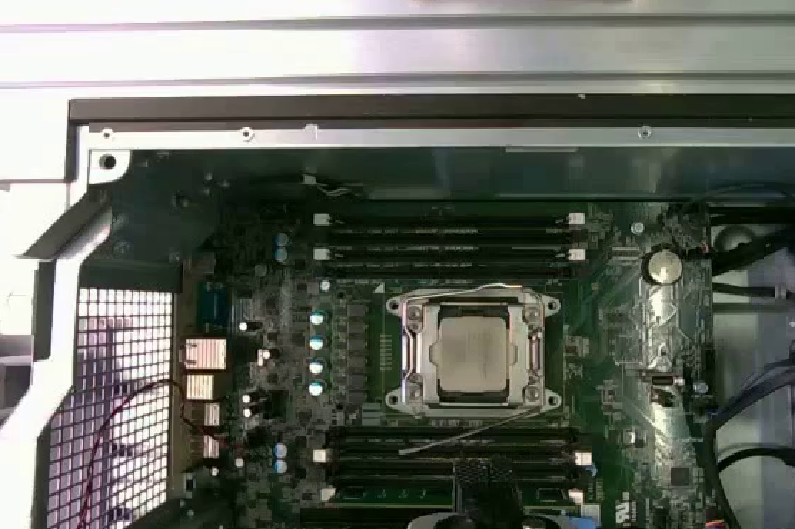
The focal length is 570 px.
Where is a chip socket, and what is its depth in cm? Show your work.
Location: (472, 343)
Endpoints: (402, 350), (542, 350)
Size in the image = 542 - 402 = 140 px
True size: about 8.2 cm
Distance = focal length * true size / size in the image = 570 * 8.2 / 140 = 33.4 cm
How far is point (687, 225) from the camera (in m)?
0.338
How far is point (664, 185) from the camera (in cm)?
29.1
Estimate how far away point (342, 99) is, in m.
0.215
